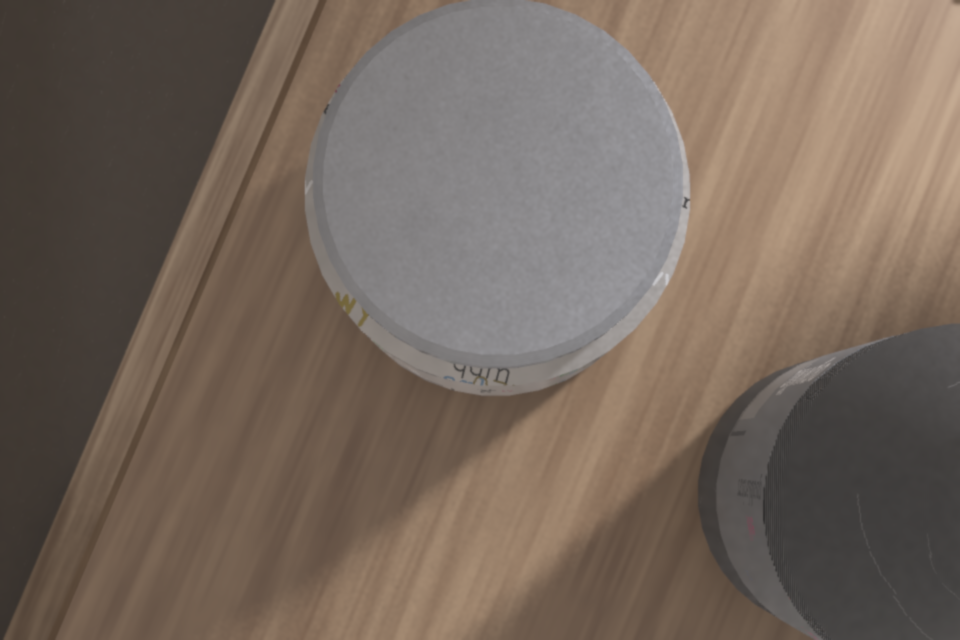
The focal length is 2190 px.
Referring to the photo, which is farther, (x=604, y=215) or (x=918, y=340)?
(x=604, y=215)

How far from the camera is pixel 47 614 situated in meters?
1.424

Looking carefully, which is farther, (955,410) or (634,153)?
(634,153)

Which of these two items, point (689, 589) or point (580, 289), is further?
point (689, 589)

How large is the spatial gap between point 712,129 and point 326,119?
125 millimetres

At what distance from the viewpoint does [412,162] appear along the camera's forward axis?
393 millimetres

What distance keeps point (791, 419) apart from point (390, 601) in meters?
0.147

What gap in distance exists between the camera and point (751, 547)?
0.396 m

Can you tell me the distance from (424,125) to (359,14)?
0.349ft

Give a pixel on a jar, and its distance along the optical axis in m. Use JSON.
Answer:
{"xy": [497, 195], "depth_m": 0.393}

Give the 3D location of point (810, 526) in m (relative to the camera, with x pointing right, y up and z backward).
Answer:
(0.051, -0.032, -0.340)

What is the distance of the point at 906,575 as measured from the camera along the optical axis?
12.44 inches

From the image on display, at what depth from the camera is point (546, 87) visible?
0.394m

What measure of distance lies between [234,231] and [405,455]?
6.3cm

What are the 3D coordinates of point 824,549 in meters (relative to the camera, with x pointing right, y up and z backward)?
(0.053, -0.035, -0.336)

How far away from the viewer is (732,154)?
491 millimetres

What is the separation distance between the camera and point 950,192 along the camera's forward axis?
1.609ft

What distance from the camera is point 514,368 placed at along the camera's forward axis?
1.325ft
